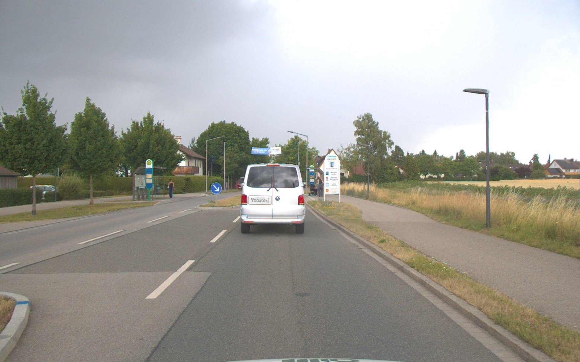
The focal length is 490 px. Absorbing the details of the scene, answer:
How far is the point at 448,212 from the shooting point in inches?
788

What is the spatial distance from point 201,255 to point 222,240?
101 inches

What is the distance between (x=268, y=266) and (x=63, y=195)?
3623cm

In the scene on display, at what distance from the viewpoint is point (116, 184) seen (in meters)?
56.2

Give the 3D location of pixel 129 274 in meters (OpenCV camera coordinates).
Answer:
(-2.62, 1.47, 7.74)

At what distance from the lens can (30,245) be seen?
38.9ft

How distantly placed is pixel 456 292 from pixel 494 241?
265 inches

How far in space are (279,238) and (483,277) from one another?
637 centimetres

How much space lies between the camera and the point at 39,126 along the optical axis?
80.7 ft

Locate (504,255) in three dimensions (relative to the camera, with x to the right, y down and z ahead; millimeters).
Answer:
(4318, 1526, 10041)

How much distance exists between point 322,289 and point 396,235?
6910 mm

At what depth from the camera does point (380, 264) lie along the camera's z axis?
8988 millimetres

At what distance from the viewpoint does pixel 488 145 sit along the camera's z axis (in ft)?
48.5

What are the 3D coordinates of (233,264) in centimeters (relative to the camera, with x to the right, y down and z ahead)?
(-111, 150, 882)

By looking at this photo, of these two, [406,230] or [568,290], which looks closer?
[568,290]

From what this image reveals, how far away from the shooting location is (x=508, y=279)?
7.61m

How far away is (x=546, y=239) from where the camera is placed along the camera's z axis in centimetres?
1172

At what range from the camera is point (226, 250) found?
1064 centimetres

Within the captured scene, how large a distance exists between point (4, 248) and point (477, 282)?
10399 millimetres

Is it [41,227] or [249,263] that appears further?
[41,227]

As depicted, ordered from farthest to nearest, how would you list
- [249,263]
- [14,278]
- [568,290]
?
1. [249,263]
2. [14,278]
3. [568,290]

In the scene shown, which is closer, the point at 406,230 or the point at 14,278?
the point at 14,278

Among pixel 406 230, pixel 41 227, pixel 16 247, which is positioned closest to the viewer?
pixel 16 247
